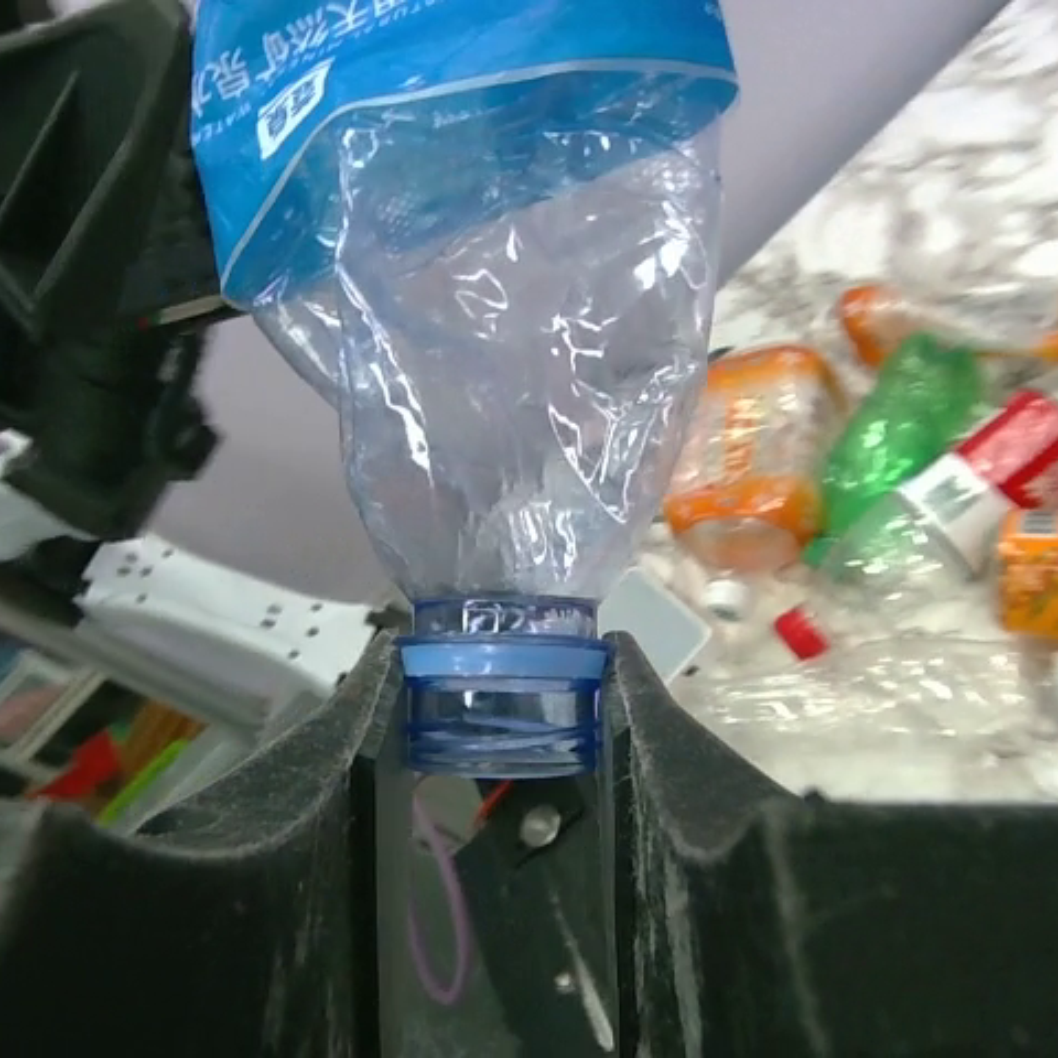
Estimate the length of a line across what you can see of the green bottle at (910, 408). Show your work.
Physical size ≈ 12.4 cm
Edges: (822, 497), (970, 349)
Apparent size = √((970 − 822)² + (497 − 349)²) = 209 px
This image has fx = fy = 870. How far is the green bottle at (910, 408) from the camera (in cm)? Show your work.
Distance from the camera = focal length × physical size / apparent size = 870 × 12.4 / 209 = 51.6 cm
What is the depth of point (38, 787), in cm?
239.0
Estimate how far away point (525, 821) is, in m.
0.59
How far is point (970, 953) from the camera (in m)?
0.03
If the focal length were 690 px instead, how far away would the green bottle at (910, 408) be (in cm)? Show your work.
Distance from the camera = focal length × physical size / apparent size = 690 × 12.4 / 209 = 40.9 cm
